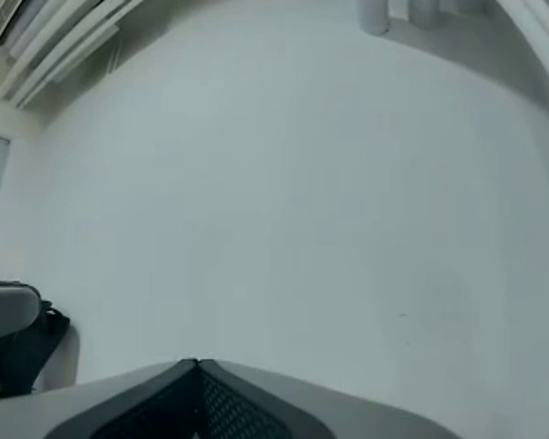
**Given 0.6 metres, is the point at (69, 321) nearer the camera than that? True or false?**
False

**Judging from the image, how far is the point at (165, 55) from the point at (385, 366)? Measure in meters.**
1.689

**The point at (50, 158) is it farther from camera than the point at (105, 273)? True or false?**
True

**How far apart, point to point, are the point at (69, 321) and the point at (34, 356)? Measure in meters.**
0.267

